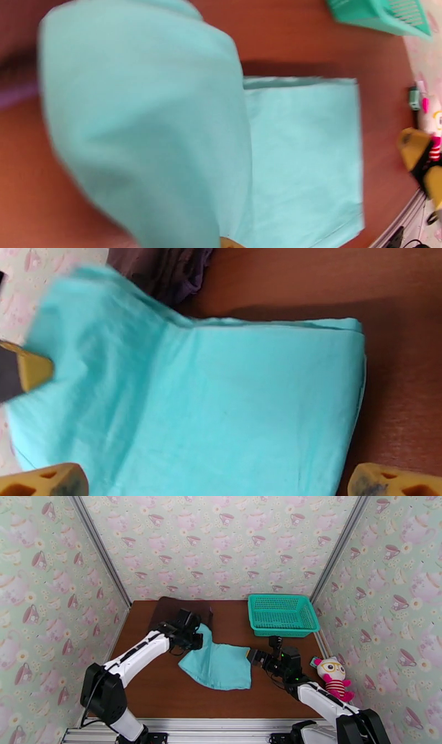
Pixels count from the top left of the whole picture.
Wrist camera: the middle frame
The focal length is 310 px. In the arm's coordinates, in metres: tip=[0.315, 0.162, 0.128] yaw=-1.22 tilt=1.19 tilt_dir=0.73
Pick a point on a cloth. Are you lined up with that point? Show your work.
Cloth: pixel (218, 405)
Spot straight below the gripper: (339, 476)
Error right in the picture ≈ -0.084 m
Error up in the picture ≈ 0.063 m
Picture right, in the arm's axes = (cos(yaw), sin(yaw)) = (cos(-1.22), sin(-1.22)) = (0.344, -0.939)
Picture up, in the arm's axes = (-sin(yaw), cos(yaw)) = (0.939, 0.344)
Move = error right * picture right + error up * picture up = -0.084 * (0.344, -0.939) + 0.063 * (0.939, 0.344) = (0.030, 0.101) m
New position = tip + move = (0.315, 0.162) + (0.030, 0.101) = (0.345, 0.263) m
Length of the move = sqrt(0.030^2 + 0.101^2) = 0.105 m
Lined up (within 0.02 m)? 0.105 >= 0.02, so no
